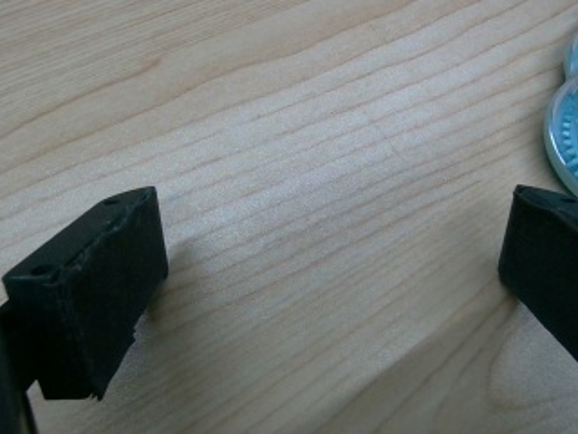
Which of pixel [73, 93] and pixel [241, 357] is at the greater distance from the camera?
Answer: pixel [73, 93]
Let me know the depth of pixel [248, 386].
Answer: 8.8 centimetres
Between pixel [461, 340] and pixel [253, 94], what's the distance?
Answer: 8.9 centimetres
